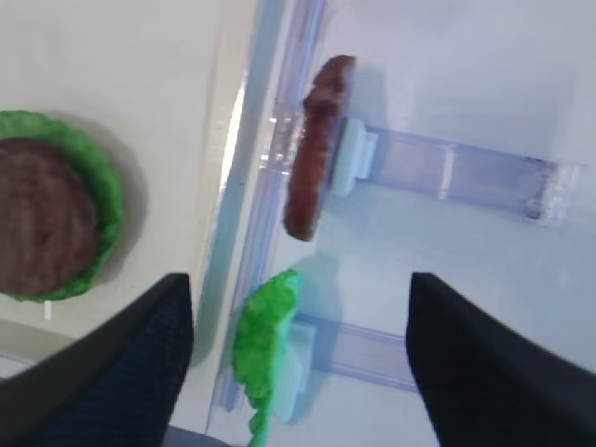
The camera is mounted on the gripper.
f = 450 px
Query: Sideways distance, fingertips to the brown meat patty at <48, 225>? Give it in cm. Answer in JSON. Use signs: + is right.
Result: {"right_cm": -13.7}
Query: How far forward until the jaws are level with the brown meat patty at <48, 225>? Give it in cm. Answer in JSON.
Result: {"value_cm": 12.6}
